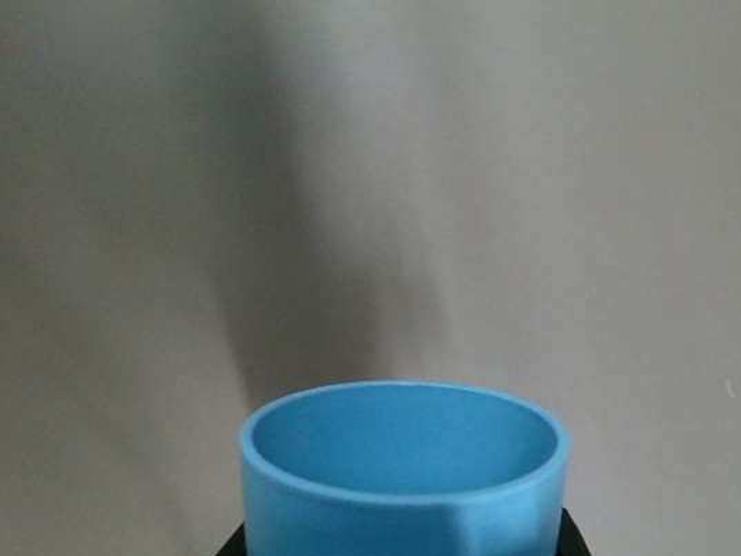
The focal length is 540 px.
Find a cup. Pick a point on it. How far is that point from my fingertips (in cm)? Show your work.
Where the fingertips would meet: pixel (409, 527), depth ≈ 16.4 cm
Cup: pixel (403, 500), depth ≈ 9.8 cm
Forward = object depth - fingertip depth = 9.8 - 16.4 = -6.6 cm
Right of the fingertips ≈ 0.3 cm
Down from the fingertips ≈ -2.9 cm
Straight-line distance = √(forward² + right² + down²) = √((-6.6)² + 0.3² + (-2.9)²) = 7.2 cm
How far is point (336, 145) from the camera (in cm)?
25.6
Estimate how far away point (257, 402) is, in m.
0.259
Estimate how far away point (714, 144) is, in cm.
28.0
